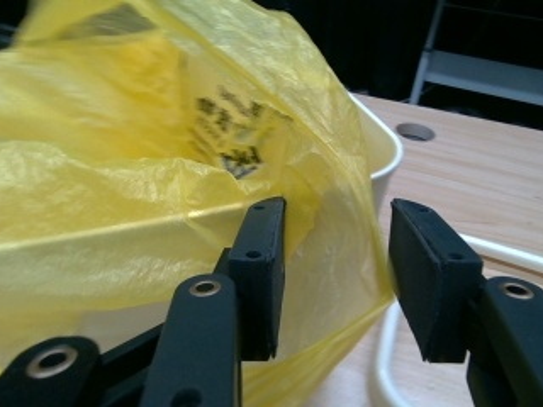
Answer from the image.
Input: Can you tell me whether the spot at (523, 24) or the spot at (511, 153) is closer to the camera?
Output: Measured from the camera, the closer of the spot at (523, 24) and the spot at (511, 153) is the spot at (511, 153).
Input: distance camera the spot at (408, 155)
In millimetres, please.
Output: The estimated depth of the spot at (408, 155) from the camera is 403 mm.
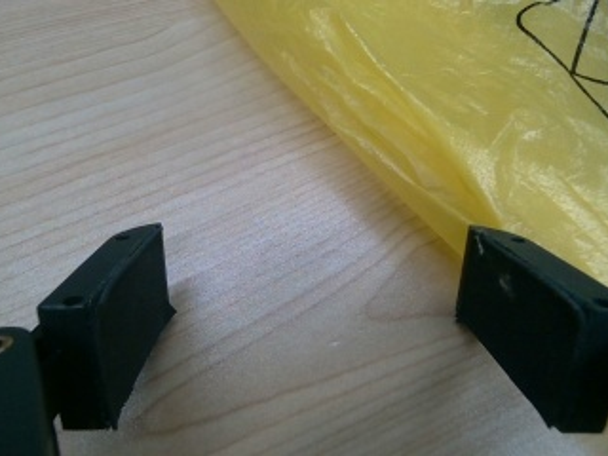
Input: Can you tell me whether the spot at (0, 348) or the yellow plastic bag at (479, 105) is closer to the camera?
Output: Measured from the camera, the closer of the spot at (0, 348) and the yellow plastic bag at (479, 105) is the spot at (0, 348).
Input: distance camera the spot at (124, 116)
In millimetres, please.
Output: The estimated depth of the spot at (124, 116) from the camera is 131 mm.
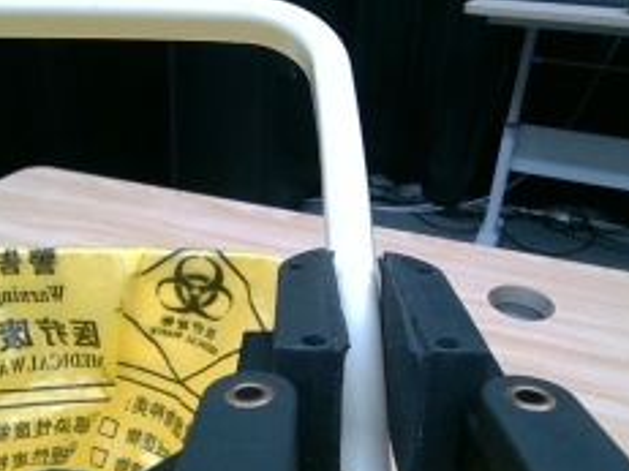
Input: Can you tell me whether the spot at (382, 115) or the spot at (442, 456) is closer to the camera?
Output: Measured from the camera, the closer of the spot at (382, 115) and the spot at (442, 456) is the spot at (442, 456).
Input: distance camera the spot at (88, 407)
In millimetres, please.
Output: The estimated depth of the spot at (88, 407) from the camera is 226 mm.
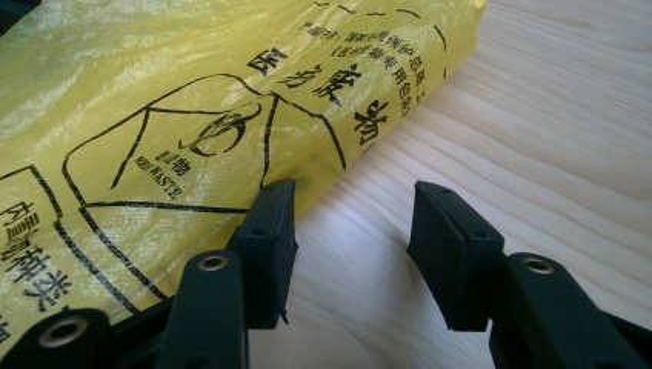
Input: Can you tell me whether the spot at (186, 226) or the spot at (352, 319) is closer to the camera?
Output: Measured from the camera, the closer of the spot at (186, 226) and the spot at (352, 319) is the spot at (186, 226).
Input: distance camera the bag at (176, 116)
In millimetres, please.
Output: The estimated depth of the bag at (176, 116) from the camera is 96 mm.
